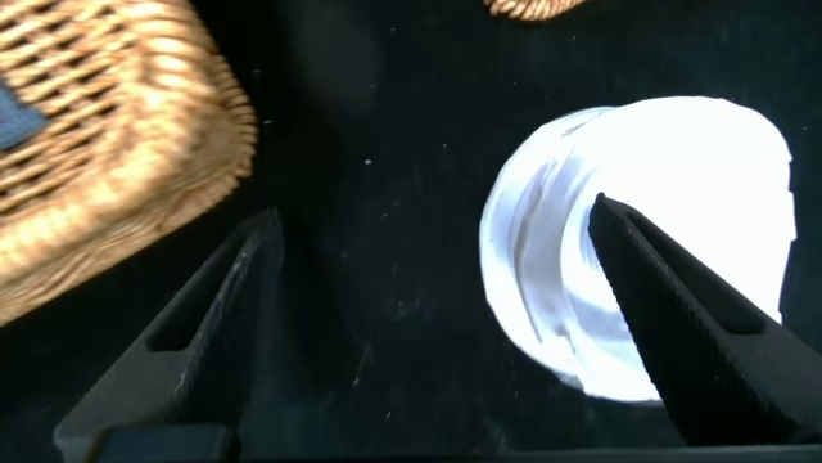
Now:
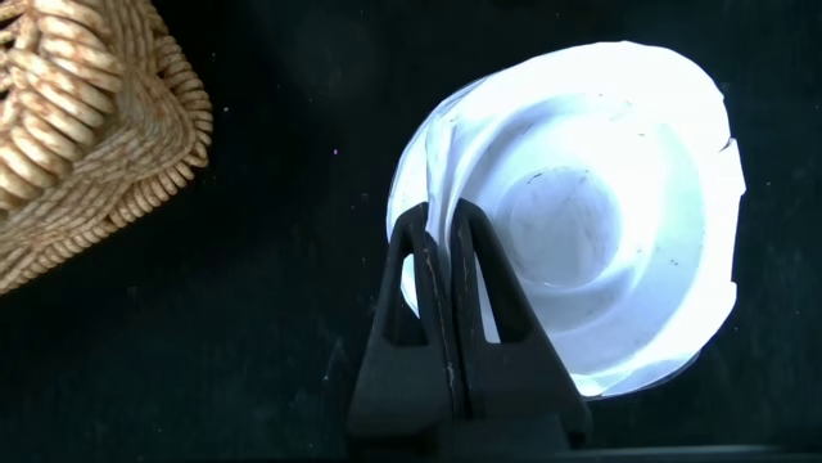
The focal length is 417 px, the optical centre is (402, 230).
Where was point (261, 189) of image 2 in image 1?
[300, 199]
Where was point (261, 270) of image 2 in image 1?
[297, 276]
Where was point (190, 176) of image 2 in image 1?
[236, 185]
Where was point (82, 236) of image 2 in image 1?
[135, 241]
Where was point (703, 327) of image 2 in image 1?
hidden
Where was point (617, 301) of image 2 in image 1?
hidden
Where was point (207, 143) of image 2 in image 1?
[251, 154]
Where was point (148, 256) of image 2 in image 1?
[191, 261]
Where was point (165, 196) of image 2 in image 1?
[211, 203]
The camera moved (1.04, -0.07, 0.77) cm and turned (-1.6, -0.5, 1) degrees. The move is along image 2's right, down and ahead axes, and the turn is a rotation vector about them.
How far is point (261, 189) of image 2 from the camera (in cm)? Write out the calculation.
Match in image 1: (300, 199)
Lens distortion: small
With the camera's turn undone = (300, 199) rotated by (1.6, 0.5, -1) degrees = (303, 189)
Parallax in x = 303 - 261 = 42 px
Pixels from centre = 303 - 402 = -99 px
Depth = (focal length * move right - pixels from centre * move ahead) / parallax = (417 * 1.04 - (-99) * 0.77) / 42 = (433.68 - (-76.23)) / 42 = 509.91 / 42 = 12.1 cm
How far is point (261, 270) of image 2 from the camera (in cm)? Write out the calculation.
Match in image 1: (297, 276)
Lens distortion: small
With the camera's turn undone = (297, 276) rotated by (1.6, 0.5, -1) degrees = (302, 266)
Parallax in x = 302 - 261 = 41 px
Pixels from centre = 302 - 402 = -100 px
Depth = (focal length * move right - pixels from centre * move ahead) / parallax = (417 * 1.04 - (-100) * 0.77) / 41 = (433.68 - (-77)) / 41 = 510.68 / 41 = 12.5 cm
